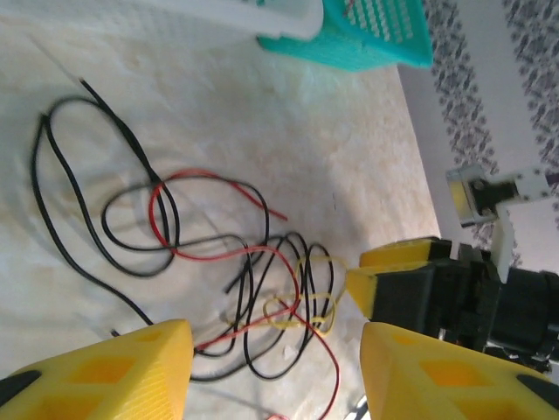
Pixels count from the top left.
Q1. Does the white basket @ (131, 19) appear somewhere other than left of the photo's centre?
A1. no

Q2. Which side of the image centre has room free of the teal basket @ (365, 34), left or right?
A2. left

